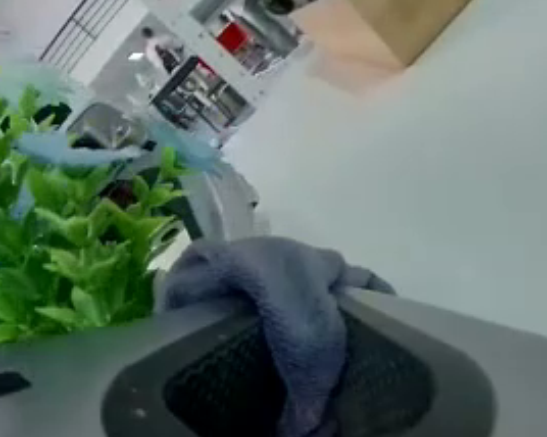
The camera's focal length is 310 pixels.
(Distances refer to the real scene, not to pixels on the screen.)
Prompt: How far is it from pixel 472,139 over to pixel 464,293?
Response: Roughly 3.1 inches

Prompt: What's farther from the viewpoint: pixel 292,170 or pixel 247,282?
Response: Pixel 292,170

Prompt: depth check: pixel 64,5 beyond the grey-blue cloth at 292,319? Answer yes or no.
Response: Yes

